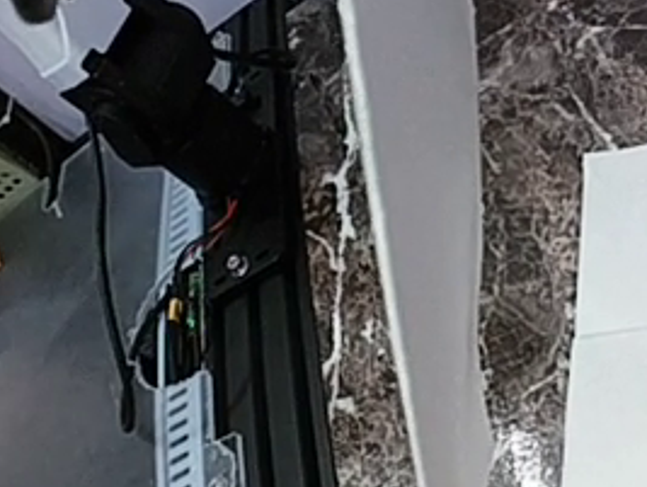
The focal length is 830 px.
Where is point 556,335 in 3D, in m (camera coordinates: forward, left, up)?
(0.355, -0.102, -0.041)

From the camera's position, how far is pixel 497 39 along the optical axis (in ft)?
1.573

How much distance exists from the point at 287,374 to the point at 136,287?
0.612ft

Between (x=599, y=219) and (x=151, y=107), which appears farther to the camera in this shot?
(x=151, y=107)

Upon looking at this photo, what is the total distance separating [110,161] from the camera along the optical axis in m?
0.733

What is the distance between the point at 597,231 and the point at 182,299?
0.288m

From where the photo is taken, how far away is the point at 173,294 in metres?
0.558

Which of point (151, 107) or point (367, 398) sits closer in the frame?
point (367, 398)

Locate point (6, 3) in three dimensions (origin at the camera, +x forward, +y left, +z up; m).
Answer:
(0.428, 0.180, 0.128)

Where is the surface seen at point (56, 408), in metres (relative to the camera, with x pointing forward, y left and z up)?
(0.589, 0.199, -0.122)

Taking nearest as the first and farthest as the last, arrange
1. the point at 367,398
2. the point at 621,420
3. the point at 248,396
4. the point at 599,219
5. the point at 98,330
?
the point at 621,420
the point at 599,219
the point at 367,398
the point at 248,396
the point at 98,330

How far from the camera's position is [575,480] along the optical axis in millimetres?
314

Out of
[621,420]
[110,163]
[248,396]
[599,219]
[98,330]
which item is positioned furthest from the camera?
[110,163]

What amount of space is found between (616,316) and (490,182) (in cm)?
11.3

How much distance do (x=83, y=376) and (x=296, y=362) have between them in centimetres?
20.9

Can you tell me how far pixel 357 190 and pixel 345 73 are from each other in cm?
11.1

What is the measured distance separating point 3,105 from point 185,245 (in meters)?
0.308

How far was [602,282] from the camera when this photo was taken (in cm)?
35.2

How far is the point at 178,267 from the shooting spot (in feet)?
1.838

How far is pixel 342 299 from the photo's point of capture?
1.494ft

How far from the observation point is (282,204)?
1.717 ft

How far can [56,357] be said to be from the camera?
62.3 cm

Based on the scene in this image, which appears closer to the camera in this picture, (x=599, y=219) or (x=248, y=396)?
(x=599, y=219)
